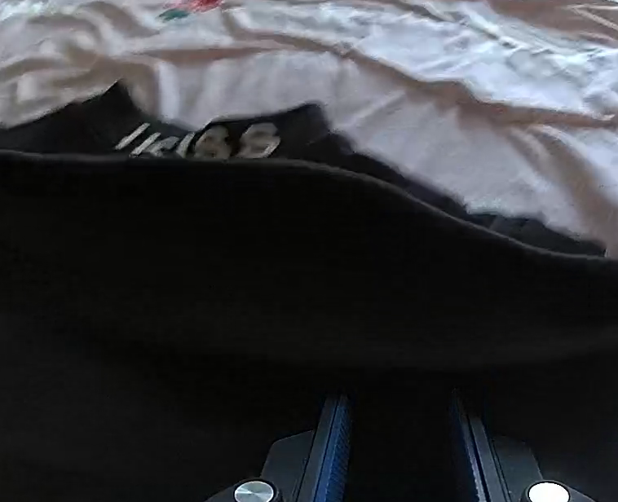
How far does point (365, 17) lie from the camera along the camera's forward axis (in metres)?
0.382

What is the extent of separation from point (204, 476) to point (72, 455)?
0.046 metres

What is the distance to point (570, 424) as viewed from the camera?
0.113 meters

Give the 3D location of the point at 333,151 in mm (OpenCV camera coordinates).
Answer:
(10, -46, 230)

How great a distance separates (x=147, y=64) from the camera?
33.4 cm

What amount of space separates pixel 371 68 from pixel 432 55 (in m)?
0.052

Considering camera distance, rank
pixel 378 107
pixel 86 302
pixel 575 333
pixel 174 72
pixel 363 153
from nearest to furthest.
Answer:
pixel 575 333 → pixel 86 302 → pixel 363 153 → pixel 378 107 → pixel 174 72

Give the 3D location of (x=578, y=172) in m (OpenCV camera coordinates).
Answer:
(0.131, -0.041, 0.219)

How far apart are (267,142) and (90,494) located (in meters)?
0.177

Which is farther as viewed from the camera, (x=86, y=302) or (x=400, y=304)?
(x=86, y=302)

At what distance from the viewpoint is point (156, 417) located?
139 mm

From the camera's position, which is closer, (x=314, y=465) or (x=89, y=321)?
(x=314, y=465)

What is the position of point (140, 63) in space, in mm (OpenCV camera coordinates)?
(-127, -135, 335)

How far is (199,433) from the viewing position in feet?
0.441

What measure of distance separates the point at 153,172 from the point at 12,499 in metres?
0.114

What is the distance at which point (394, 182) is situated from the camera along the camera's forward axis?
0.217 m

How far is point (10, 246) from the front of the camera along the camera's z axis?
6.89 inches

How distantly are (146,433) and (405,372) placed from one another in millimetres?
78

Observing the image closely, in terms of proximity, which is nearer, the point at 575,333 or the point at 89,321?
the point at 575,333

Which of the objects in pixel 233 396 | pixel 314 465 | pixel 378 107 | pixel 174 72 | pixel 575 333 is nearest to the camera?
pixel 314 465

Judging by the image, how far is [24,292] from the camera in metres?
0.167

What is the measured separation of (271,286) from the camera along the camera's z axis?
14.3 cm

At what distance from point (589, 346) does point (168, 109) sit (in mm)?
272
